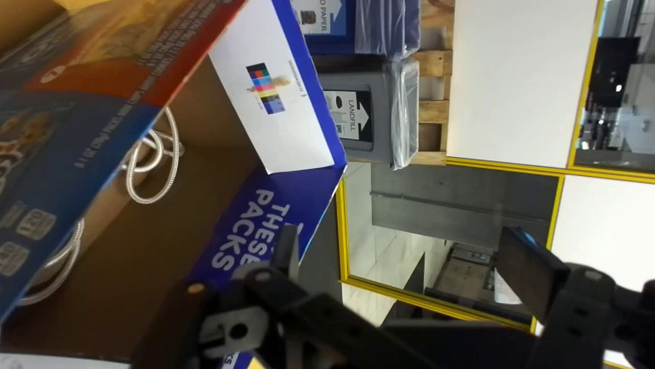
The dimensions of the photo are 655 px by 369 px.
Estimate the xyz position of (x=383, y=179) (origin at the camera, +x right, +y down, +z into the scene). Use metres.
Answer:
(0.536, -0.076, 3.752)

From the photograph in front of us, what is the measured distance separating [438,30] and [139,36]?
7.281 feet

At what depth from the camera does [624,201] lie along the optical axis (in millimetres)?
2052

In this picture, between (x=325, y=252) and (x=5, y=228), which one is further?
(x=325, y=252)

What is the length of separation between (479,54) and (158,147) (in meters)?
2.125

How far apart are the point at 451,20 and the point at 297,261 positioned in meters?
2.258

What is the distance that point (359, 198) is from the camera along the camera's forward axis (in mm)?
3527

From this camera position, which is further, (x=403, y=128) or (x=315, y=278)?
(x=315, y=278)

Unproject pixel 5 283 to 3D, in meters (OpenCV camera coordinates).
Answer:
(-0.110, 0.033, 0.128)

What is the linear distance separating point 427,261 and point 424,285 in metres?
0.411

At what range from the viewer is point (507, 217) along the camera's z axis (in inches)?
128.80

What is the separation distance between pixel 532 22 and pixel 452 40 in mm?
402

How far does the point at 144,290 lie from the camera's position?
1.018 feet

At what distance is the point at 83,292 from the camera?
13.28 inches

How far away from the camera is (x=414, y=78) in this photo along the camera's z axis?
80.64 inches

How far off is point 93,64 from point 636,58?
8.538 ft

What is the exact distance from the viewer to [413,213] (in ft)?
12.316

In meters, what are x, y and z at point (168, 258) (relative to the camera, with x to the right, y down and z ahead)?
(-0.139, 0.062, 0.323)

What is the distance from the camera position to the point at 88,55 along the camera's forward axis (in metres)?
0.208

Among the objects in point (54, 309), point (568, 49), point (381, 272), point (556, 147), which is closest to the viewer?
point (54, 309)

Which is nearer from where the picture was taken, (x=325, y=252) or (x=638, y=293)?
(x=638, y=293)

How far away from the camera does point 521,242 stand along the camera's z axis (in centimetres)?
14.3

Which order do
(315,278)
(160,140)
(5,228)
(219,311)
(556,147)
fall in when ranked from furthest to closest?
1. (315,278)
2. (556,147)
3. (160,140)
4. (5,228)
5. (219,311)
